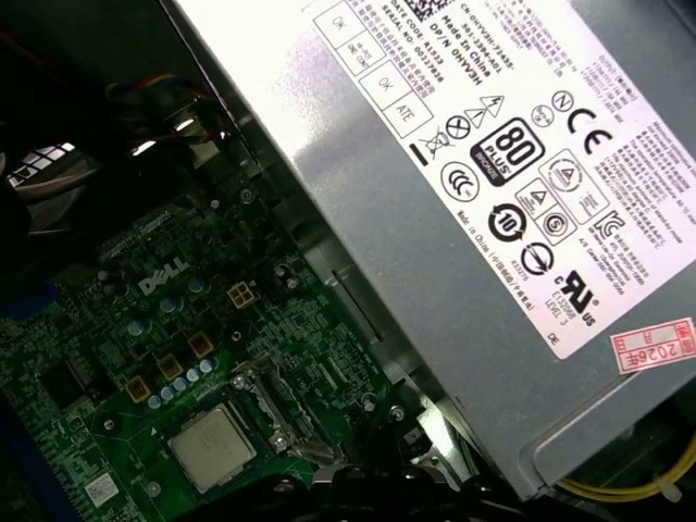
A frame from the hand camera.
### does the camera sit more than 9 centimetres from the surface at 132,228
yes

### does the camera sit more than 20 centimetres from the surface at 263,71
no

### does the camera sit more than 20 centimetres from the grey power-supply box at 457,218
no

